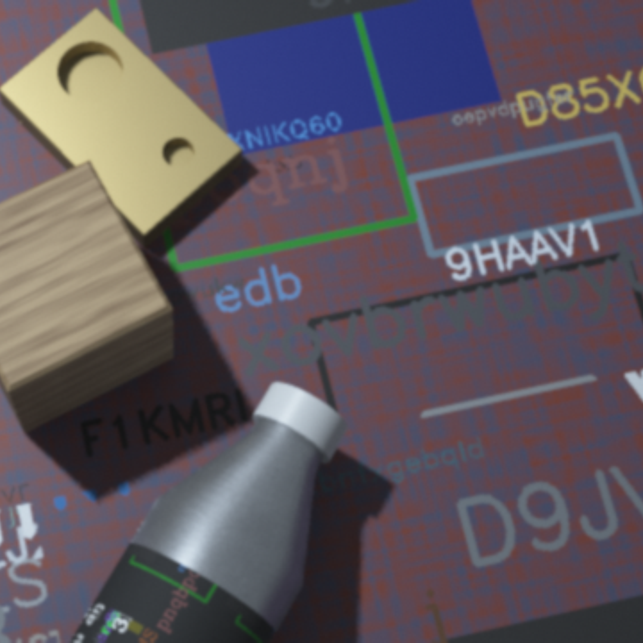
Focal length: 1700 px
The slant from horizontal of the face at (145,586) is 30 degrees.
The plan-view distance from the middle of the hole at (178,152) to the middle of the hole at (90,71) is 46 mm.
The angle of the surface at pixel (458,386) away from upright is 90 degrees.
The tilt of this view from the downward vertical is 18 degrees.
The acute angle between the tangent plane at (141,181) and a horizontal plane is 0 degrees.
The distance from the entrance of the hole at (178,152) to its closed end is 6 mm.
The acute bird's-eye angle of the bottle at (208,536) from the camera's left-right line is 61 degrees.
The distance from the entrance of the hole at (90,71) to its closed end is 8 mm.
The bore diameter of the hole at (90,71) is 25 mm.
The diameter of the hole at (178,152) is 12 mm.
